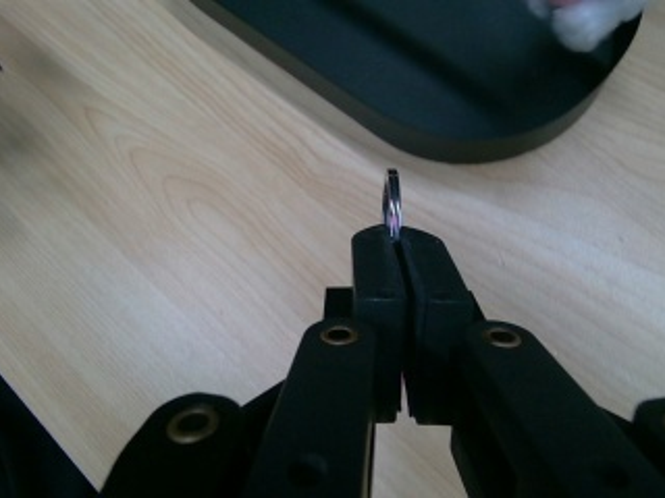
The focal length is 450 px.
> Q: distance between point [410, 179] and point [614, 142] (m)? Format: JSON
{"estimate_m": 0.102}
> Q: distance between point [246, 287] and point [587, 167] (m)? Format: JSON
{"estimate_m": 0.181}
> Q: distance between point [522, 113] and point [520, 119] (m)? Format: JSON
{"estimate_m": 0.004}
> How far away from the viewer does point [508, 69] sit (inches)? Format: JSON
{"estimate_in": 9.1}
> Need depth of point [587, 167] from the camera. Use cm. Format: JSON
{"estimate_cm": 21.5}
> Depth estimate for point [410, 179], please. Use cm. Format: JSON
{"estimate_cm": 23.2}
